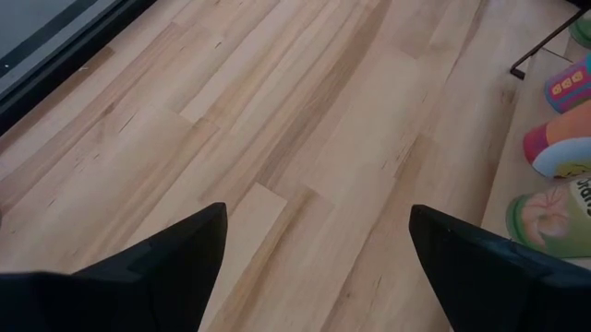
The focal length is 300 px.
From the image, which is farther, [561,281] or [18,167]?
[18,167]

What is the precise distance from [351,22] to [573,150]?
0.305m

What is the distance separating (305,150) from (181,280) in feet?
0.936

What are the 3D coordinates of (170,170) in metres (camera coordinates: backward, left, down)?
(-0.326, 0.139, 0.001)

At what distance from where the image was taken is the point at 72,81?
348 millimetres

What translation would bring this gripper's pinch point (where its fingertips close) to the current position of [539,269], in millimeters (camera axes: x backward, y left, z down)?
(48, -40, 2)

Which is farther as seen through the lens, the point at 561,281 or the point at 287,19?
the point at 287,19

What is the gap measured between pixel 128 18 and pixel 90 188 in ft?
0.736

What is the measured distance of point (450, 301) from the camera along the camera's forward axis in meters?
0.085

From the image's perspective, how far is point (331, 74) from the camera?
1.287 ft

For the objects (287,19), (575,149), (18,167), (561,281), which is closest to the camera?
(561,281)

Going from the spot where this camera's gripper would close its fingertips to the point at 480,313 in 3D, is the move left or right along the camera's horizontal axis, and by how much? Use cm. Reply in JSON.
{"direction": "right", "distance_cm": 3.5}

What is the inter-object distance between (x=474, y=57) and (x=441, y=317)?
1.171ft

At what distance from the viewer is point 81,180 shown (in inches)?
12.29

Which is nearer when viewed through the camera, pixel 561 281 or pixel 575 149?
pixel 561 281

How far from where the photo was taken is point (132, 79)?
35.7 cm

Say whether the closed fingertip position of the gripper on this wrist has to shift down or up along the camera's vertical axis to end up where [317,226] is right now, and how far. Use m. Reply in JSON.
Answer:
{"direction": "down", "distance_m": 0.043}

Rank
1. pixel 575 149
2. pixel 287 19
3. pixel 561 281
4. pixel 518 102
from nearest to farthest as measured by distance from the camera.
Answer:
pixel 561 281 → pixel 575 149 → pixel 518 102 → pixel 287 19

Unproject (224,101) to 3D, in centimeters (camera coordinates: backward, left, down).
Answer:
(-36.1, 8.8, -8.1)

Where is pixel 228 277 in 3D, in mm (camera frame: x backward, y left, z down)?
(-297, 69, 108)

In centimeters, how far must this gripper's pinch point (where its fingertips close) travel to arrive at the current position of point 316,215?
22.0

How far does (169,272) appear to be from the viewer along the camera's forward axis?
0.066 meters

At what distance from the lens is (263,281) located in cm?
29.9

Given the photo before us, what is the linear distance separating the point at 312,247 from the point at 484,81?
33.8 cm

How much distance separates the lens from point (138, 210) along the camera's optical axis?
0.308 metres

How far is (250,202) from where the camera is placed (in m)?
0.324

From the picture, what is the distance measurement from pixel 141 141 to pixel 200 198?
0.314 feet
